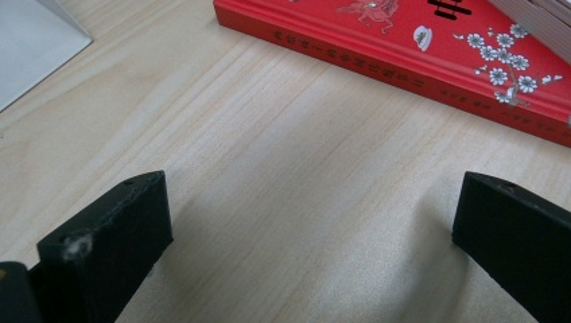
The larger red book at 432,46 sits 11.3 cm from the camera.
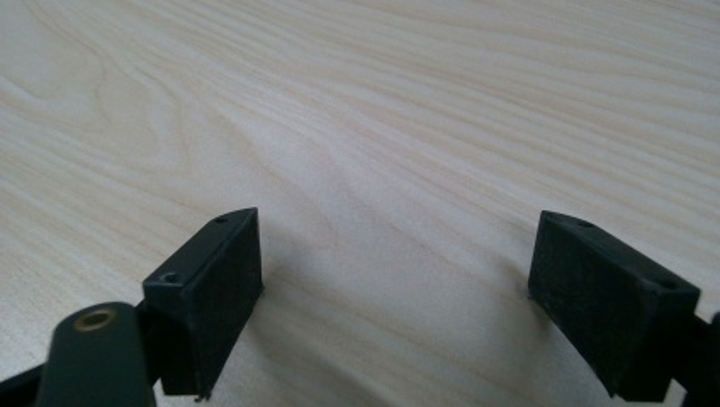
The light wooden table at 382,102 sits 13.7 cm from the camera.
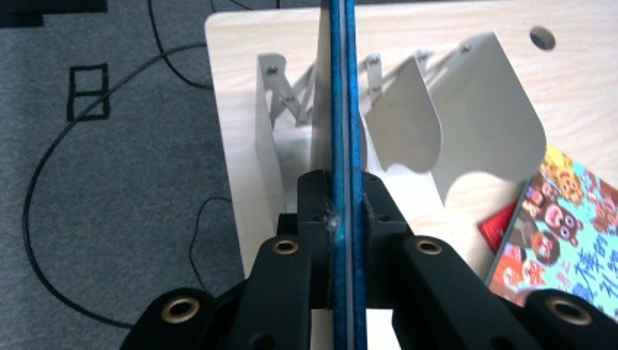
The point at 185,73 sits 112.7 cm from the camera.
